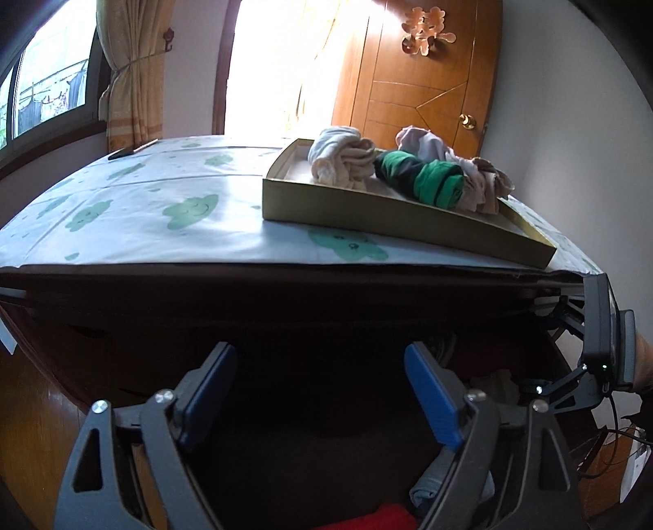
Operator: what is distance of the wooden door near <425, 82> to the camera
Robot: 29.4 in
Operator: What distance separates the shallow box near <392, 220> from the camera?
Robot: 6.2 in
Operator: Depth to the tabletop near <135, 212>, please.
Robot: 5.9 in
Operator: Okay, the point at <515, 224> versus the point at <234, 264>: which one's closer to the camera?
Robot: the point at <234, 264>
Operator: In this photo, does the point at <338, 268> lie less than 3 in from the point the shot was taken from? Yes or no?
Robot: no
